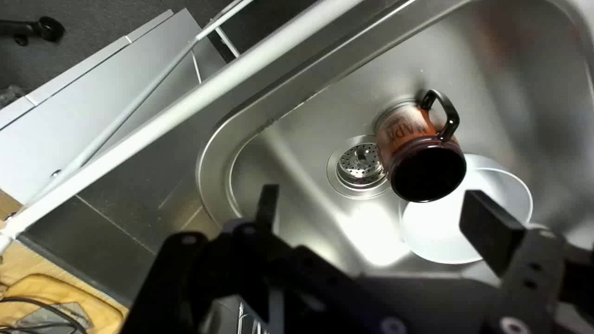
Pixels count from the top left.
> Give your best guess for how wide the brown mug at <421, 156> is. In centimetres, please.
8.4 cm
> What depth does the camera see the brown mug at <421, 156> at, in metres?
0.390 m
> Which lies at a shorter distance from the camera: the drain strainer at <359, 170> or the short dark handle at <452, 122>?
the short dark handle
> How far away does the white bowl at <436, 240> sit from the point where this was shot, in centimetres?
53.4 cm
